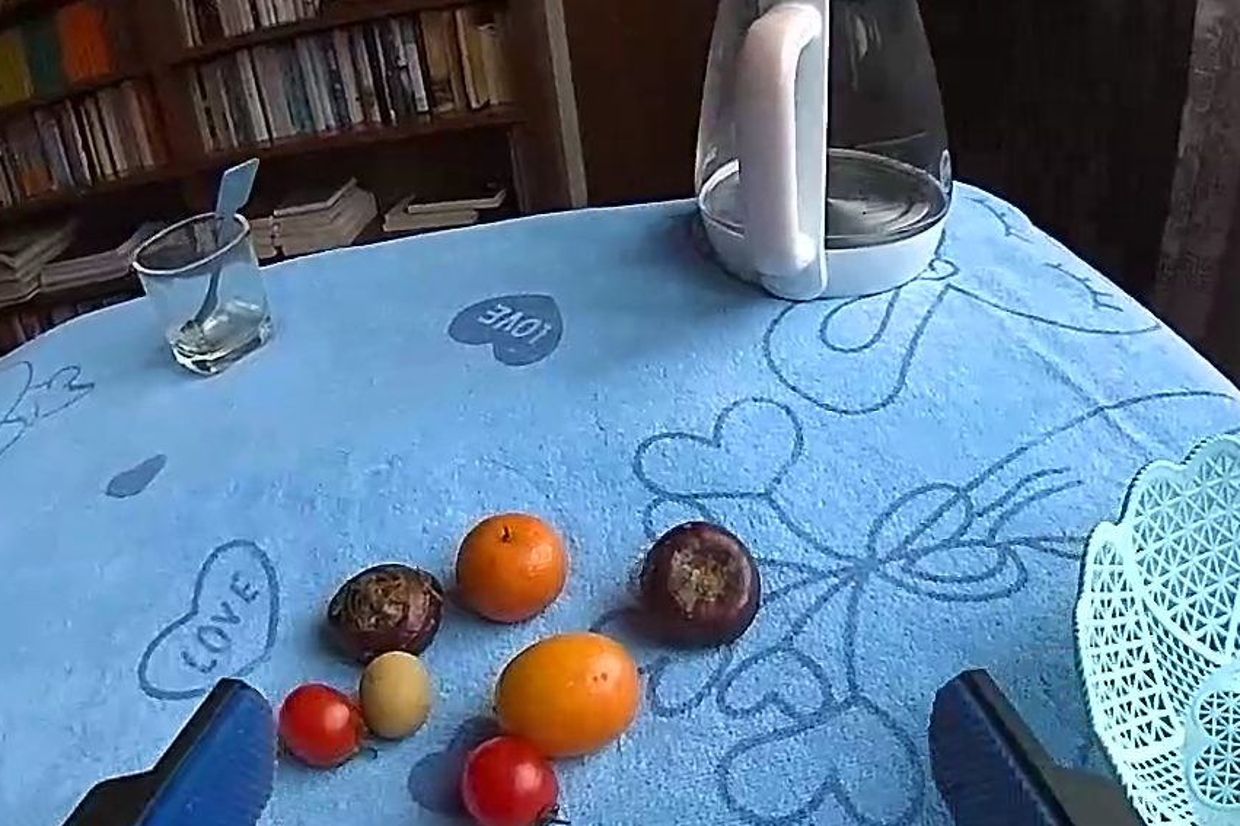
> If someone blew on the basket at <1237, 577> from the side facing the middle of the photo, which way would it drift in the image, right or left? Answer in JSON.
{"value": "right"}
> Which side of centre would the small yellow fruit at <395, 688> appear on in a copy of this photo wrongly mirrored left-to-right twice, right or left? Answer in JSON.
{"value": "left"}
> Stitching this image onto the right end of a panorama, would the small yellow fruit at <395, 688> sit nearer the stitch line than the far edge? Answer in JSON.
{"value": "yes"}
